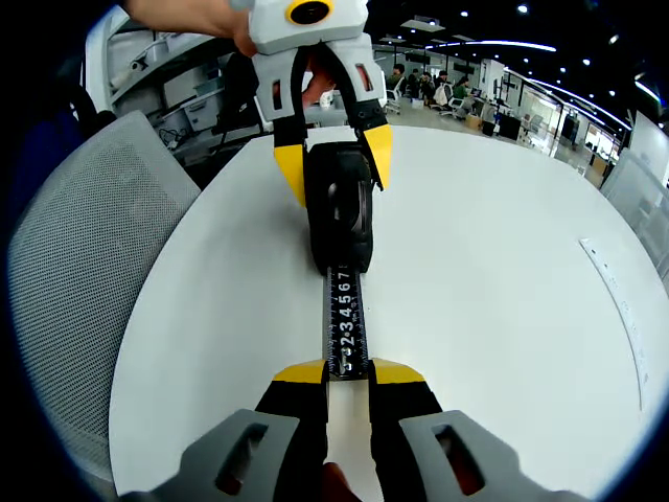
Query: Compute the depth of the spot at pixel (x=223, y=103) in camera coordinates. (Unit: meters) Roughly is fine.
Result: ~0.96 m
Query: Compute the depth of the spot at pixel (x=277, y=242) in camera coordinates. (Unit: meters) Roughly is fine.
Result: ~0.20 m
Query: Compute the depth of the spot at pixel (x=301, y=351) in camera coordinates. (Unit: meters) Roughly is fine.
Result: ~0.13 m
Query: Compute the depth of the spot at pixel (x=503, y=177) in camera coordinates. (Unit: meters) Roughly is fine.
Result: ~0.30 m
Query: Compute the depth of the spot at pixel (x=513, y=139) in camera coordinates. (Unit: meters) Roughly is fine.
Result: ~3.21 m
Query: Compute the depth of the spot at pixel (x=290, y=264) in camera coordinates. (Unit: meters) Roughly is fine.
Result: ~0.19 m
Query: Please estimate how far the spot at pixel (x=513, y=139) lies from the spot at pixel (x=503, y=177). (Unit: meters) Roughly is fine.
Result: ~5.04 m
